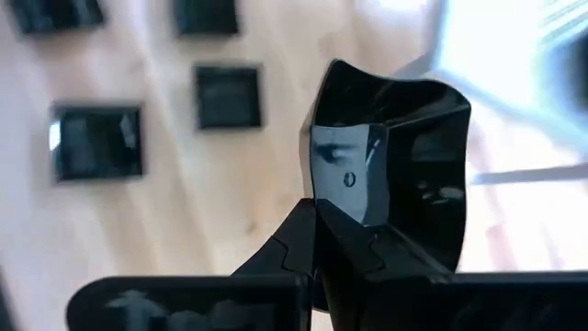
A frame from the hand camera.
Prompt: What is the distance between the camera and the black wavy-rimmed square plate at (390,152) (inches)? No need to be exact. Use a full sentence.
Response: In camera coordinates, the black wavy-rimmed square plate at (390,152) has a depth of 6 inches.

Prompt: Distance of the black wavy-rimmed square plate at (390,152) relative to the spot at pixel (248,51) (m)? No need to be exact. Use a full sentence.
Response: The straight-line distance between the spot at pixel (248,51) and the black wavy-rimmed square plate at (390,152) is 0.20 meters.

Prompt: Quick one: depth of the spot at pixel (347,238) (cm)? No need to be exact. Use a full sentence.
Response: The estimated depth of the spot at pixel (347,238) from the camera is 7 centimeters.

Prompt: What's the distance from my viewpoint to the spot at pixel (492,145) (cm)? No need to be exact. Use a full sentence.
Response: Along the camera's viewing axis, the spot at pixel (492,145) is 40 centimeters out.

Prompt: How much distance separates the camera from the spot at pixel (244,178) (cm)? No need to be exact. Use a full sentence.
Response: The spot at pixel (244,178) lies at roughly 28 centimeters from the camera.

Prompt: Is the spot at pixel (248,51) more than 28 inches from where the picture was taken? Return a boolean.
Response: false

